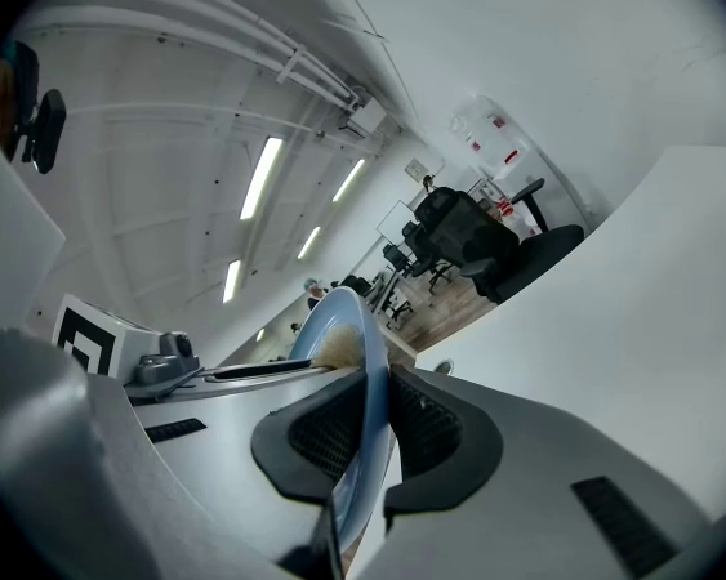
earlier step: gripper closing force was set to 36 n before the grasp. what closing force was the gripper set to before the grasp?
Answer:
36 n
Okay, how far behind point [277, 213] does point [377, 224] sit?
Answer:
around 1.00 meters
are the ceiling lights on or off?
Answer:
the ceiling lights are on.
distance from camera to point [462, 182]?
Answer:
around 2.21 meters
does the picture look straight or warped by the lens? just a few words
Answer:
warped, wide fisheye look
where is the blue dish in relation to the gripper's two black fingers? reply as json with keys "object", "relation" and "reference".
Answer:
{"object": "blue dish", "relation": "between", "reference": "gripper's two black fingers"}
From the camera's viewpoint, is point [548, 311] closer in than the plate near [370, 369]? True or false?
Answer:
false
